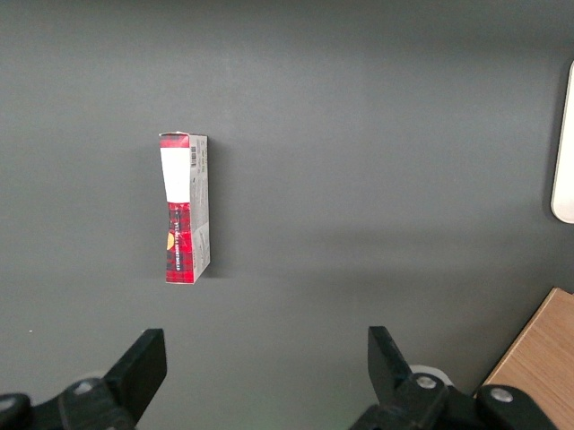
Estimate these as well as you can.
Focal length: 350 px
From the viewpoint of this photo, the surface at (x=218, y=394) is 24.5 inches away.
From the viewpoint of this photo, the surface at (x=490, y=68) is 19.8 inches away.
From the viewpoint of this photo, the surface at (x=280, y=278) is 22.6 inches away.
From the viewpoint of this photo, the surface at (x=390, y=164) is 20.9 inches away.
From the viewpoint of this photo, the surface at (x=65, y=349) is 23.5 inches away.
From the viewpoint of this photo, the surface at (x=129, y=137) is 20.4 inches away.
